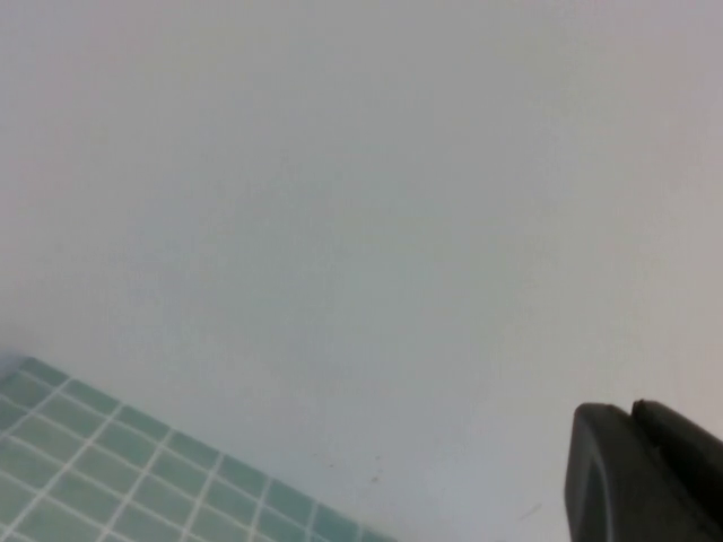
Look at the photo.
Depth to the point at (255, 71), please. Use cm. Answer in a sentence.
I'd estimate 55.3 cm.
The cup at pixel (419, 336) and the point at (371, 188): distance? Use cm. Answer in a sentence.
No cup in view, so I can't say.
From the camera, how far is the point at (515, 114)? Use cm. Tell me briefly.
Approximately 54.0 cm.
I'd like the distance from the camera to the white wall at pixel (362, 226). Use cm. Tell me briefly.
Maybe 59.0 cm.
